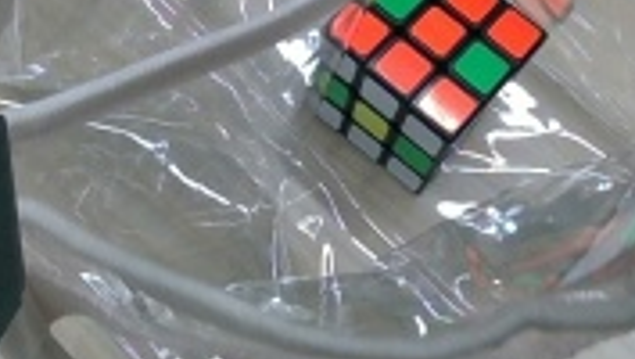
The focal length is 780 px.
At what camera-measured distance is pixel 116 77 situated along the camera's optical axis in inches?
11.28

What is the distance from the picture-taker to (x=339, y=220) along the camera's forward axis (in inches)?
11.45

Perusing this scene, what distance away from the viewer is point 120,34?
0.305m

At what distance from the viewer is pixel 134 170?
0.288m

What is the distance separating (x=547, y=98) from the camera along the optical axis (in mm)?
319

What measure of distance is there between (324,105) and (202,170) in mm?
51

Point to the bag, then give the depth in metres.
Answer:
(159, 195), 0.286 metres

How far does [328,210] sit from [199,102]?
0.065 m

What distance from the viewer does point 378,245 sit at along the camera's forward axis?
289 mm

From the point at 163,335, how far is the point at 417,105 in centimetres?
11.4

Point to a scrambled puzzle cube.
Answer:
[432, 52]

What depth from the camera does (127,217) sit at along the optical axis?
0.283 m

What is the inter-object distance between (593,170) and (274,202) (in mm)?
125

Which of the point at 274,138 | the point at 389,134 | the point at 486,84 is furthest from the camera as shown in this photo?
the point at 274,138

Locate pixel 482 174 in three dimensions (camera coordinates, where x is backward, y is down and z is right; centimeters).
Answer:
(-30.4, -0.3, 6.4)

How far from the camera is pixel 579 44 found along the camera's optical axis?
330 millimetres

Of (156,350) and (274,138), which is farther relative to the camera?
(274,138)

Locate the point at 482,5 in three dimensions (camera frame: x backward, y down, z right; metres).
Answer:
(-0.263, -0.060, 0.057)

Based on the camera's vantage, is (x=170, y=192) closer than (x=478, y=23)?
No
